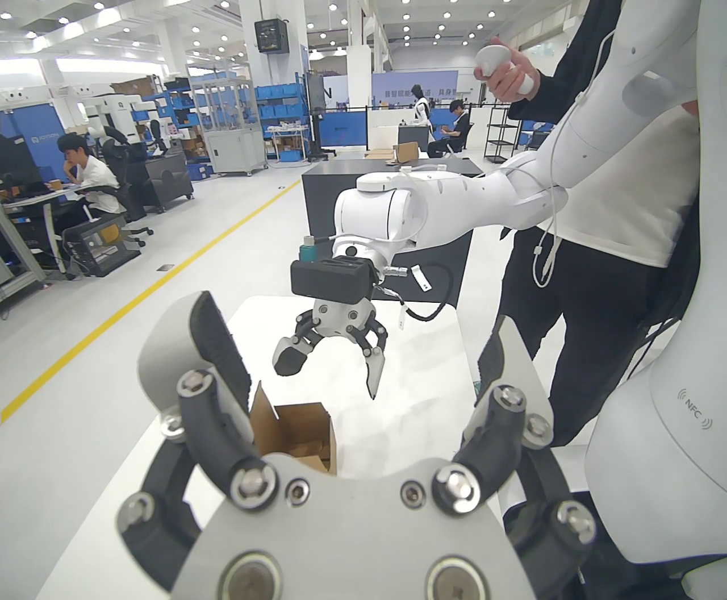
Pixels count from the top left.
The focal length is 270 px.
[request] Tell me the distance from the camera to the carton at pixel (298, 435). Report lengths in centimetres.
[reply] 43.1cm
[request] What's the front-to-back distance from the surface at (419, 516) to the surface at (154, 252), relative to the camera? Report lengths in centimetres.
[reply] 256.7cm
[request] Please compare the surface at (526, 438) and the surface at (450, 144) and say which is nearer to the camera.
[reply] the surface at (526, 438)
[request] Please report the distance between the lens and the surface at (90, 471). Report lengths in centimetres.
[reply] 98.9cm
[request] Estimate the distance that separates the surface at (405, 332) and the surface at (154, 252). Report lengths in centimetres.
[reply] 294.4cm
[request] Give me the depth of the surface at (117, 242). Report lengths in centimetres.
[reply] 243.0cm
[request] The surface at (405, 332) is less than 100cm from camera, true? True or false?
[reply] true
